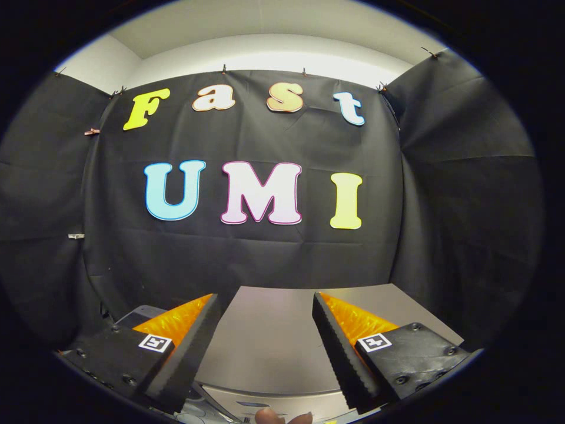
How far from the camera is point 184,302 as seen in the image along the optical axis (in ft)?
2.32

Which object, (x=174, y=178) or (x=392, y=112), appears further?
(x=392, y=112)

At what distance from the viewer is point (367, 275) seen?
81.6 centimetres

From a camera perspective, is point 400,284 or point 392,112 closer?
point 400,284

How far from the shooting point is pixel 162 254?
0.72 m

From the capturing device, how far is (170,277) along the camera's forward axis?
0.71 meters

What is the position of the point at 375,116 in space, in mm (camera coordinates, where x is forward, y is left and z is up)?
(912, -558, 651)

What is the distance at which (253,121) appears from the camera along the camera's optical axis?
835 mm

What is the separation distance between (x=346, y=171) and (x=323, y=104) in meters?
0.46

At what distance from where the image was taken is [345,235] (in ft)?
2.71

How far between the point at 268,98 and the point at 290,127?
0.25 m

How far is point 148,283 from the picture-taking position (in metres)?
0.69

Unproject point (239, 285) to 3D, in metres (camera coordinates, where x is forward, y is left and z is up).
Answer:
(0.751, 0.181, -0.357)

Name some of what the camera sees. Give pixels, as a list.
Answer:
- washing machine (264, 335)

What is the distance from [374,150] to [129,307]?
1632mm

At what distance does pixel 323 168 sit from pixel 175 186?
67.7 cm

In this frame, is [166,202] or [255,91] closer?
[166,202]

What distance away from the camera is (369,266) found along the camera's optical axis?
0.82 metres
